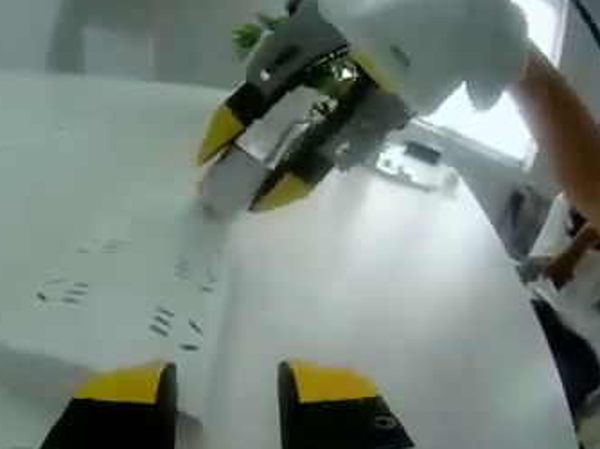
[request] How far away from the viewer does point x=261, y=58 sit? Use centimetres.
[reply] 21.5 centimetres
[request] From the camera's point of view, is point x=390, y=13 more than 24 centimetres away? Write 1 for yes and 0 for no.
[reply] 0
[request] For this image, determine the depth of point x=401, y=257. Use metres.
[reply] 0.376 metres
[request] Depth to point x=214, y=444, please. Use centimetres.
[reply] 13.2 centimetres
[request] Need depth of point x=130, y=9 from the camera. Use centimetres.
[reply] 221.0 centimetres
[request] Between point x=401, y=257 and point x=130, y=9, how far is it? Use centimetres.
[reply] 270.6 centimetres
